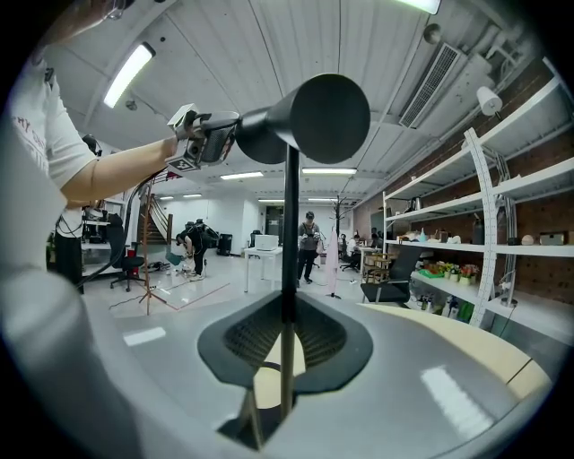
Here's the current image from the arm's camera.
Prompt: please estimate depth for the spot at <281, 176>
Use centimeters. Just the number.
Response: 380

Prompt: What is the distance between the camera and the spot at <394, 278>? Use centimeters. Just the number.
Response: 139

Prompt: What's the range from the camera to the spot at <406, 220>? Use centimeters. Just the number.
Response: 205

Prompt: How far off is the spot at <266, 176> from whoever took this picture? Use centimeters. Just the number.
Response: 386

